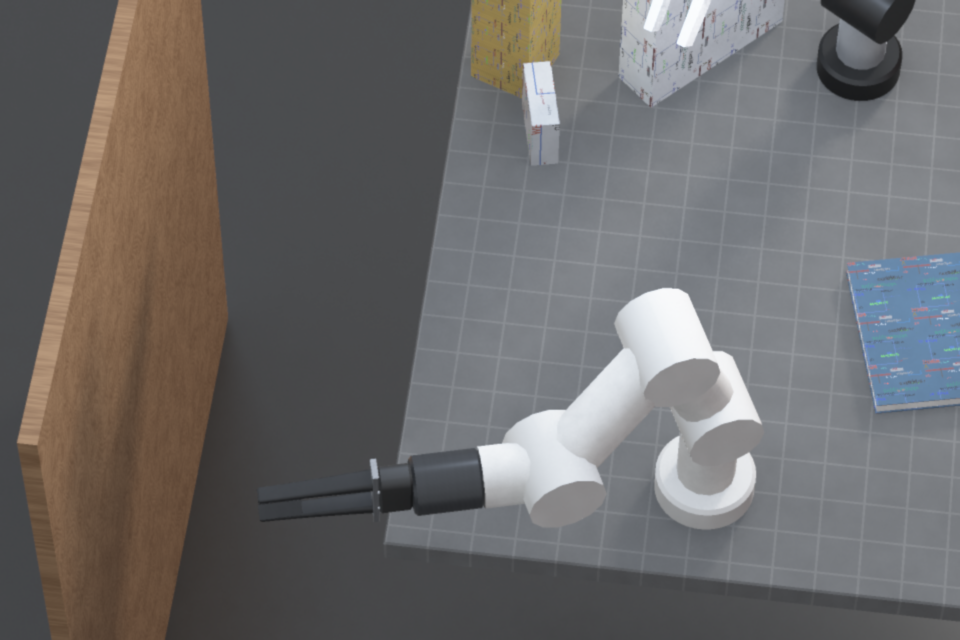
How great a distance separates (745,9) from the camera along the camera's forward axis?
4.100 m

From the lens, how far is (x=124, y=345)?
13.717 feet

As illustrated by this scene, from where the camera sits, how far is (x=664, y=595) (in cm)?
478.8

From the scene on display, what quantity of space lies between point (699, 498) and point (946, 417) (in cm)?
28.7

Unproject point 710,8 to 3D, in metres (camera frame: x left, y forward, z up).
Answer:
(-0.245, 4.045, 0.332)

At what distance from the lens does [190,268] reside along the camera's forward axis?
4.625 meters

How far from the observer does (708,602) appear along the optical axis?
4.782 metres

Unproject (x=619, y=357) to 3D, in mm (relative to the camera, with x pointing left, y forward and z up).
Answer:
(-132, 3589, -35)

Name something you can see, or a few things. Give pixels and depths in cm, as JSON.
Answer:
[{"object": "box", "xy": [540, 113], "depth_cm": 401.5}]

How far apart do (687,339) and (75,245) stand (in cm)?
67.4

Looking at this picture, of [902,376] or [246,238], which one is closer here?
[902,376]

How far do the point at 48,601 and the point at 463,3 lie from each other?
1605 mm

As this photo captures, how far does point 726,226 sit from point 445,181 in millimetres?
303

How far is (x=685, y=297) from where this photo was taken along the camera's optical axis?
3.601 meters

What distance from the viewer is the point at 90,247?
153.26 inches

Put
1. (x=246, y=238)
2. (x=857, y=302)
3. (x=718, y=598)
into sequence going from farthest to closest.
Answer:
(x=246, y=238) > (x=718, y=598) > (x=857, y=302)

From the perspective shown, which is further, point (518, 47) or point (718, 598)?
point (718, 598)

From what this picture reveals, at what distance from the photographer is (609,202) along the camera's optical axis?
4.038 m
